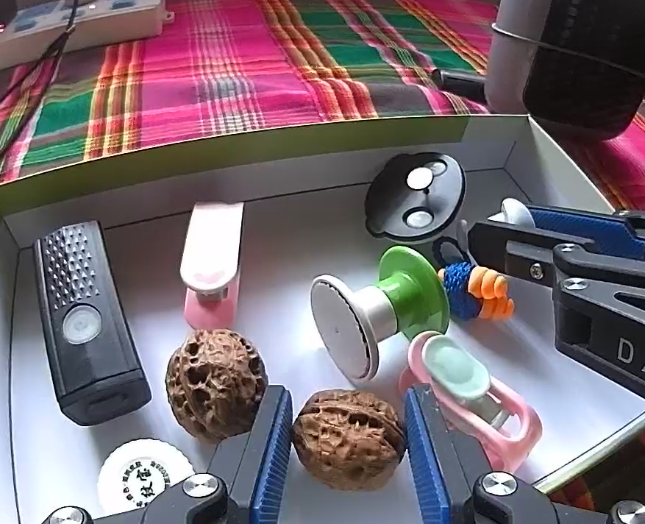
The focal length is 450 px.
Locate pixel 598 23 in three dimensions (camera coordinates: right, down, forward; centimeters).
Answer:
(15.0, -13.6, 19.2)

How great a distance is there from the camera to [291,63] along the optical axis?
0.278 meters

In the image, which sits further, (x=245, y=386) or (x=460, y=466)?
(x=245, y=386)

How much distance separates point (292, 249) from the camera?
172 mm

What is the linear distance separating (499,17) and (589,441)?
0.223 metres

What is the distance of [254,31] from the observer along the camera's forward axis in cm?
31.1

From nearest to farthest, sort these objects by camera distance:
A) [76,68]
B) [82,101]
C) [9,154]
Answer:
[9,154] < [82,101] < [76,68]

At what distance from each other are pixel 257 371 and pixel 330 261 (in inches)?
2.50

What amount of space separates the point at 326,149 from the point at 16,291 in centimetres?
13.5

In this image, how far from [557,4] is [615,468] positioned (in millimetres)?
221

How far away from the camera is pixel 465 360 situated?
124mm

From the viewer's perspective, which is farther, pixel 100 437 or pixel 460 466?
pixel 100 437

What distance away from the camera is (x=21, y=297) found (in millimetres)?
144

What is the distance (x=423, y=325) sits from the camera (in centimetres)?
13.5

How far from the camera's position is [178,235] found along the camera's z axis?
0.170 m

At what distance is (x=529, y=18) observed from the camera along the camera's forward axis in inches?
7.89

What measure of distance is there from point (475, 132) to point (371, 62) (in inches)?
5.01

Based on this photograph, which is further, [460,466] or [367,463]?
[367,463]

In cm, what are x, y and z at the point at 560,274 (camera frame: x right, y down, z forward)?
(6.8, 0.3, 11.7)

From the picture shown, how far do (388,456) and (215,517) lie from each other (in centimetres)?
4.9

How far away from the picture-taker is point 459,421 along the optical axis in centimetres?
11.7

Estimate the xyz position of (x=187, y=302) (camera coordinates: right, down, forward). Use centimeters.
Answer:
(-4.3, 1.3, 14.1)

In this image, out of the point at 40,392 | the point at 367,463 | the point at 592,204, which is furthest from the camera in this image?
the point at 592,204
